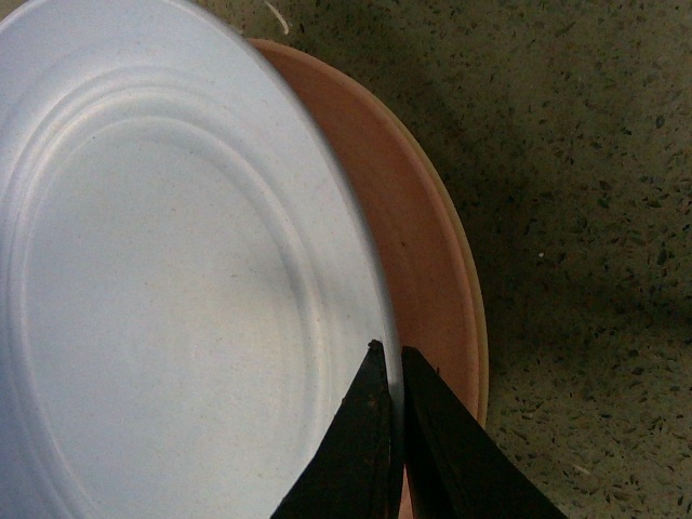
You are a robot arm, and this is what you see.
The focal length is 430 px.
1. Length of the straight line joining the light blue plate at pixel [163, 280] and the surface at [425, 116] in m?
0.104 m
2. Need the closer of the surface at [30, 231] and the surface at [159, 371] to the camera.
the surface at [159, 371]
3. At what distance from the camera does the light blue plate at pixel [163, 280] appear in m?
0.140 m
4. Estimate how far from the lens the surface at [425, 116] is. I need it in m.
0.149 m
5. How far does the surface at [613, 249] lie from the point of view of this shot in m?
0.125 m
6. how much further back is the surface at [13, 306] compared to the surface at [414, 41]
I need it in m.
0.025 m
